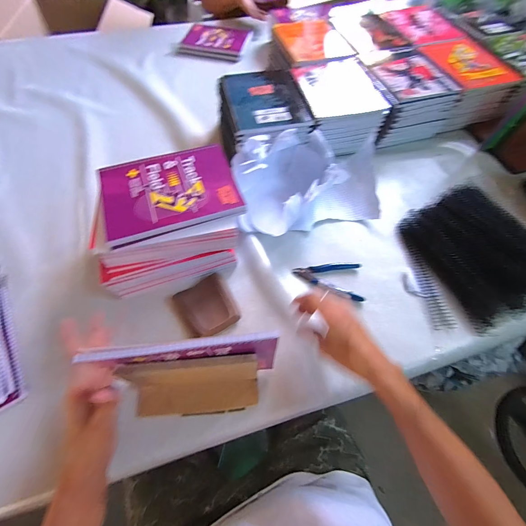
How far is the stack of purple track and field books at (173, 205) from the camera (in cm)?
46.1
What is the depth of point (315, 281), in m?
0.467
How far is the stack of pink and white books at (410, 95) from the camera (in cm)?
65.8
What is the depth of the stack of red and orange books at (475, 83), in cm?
68.8
